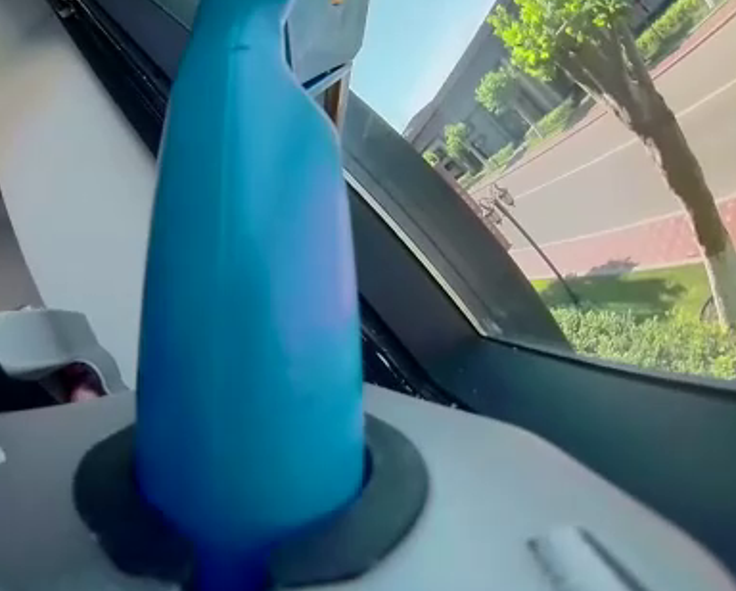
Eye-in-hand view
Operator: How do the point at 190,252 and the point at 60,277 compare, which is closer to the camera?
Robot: the point at 190,252
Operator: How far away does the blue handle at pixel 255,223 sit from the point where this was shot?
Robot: about 1.9 in
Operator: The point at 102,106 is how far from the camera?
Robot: about 8.7 in
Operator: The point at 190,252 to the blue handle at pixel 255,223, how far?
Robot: about 0.5 in
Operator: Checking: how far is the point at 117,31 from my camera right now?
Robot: about 6.4 in
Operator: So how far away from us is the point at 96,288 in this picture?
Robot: about 9.7 in
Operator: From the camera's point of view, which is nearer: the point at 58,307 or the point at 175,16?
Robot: the point at 175,16
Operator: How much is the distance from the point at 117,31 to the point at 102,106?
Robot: about 4.3 in
